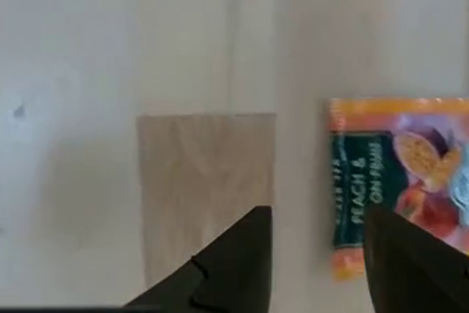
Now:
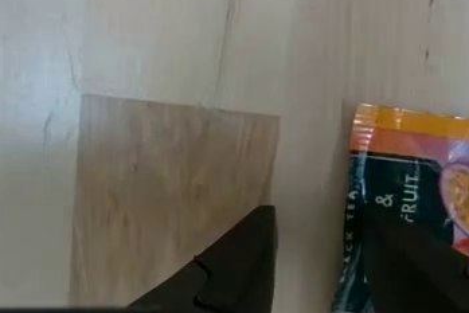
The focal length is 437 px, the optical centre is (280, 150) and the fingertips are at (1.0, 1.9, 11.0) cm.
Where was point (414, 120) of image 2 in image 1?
[371, 104]
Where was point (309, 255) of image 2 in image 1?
[312, 206]
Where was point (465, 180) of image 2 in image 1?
[411, 141]
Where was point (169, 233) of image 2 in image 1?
[207, 208]
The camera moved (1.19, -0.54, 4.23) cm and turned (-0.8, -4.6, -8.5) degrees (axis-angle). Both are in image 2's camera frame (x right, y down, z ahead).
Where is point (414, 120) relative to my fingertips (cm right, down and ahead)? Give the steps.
In image 1: (371, 104)
Lens distortion: small
Corrected for the turn = (371, 104) rotated by (0.8, 4.6, 8.5) degrees = (415, 114)
Parallax in y = 114 - 120 = -6 px, too small to triangulate
Depth by eye ≈ 10.5 cm
Right of the camera = (x - centre x) * depth / focal length = (414 - 280) * 10.5 / 437 = 3.2 cm
Down from the camera = (y - centre y) * depth / focal length = (120 - 150) * 10.5 / 437 = -0.7 cm
Offset = (right, down, depth) - fingertips = (3.2, -0.7, 10.5) - (1.0, 1.9, 11.0) = (2.2, -2.6, -0.5) cm
Between the fingers? no
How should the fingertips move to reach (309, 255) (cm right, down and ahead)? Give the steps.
In image 1: (312, 206)
Lens distortion: small
Corrected for the turn = (312, 206) rotated by (0.8, 4.6, 8.5) degrees = (339, 207)
Parallax in y = 207 - 255 = -48 px
Pixels from centre = 207 - 150 = 57 px
Depth = (focal length * move down - pixels from centre * move ahead) / parallax = (437 * (-0.54) - 57 * 4.23) / (-48) = (-235.98 - 241.11) / (-48) = -477.09 / (-48) = 9.9 cm
Right of the camera = (x - centre x) * depth / focal length = (309 - 280) * 9.9 / 437 = 0.7 cm
Down from the camera = (y - centre y) * depth / focal length = (255 - 150) * 9.9 / 437 = 2.4 cm
Offset = (right, down, depth) - fingertips = (0.7, 2.4, 9.9) - (1.0, 1.9, 11.0) = (-0.3, 0.5, -1.1) cm
Between the fingers? yes
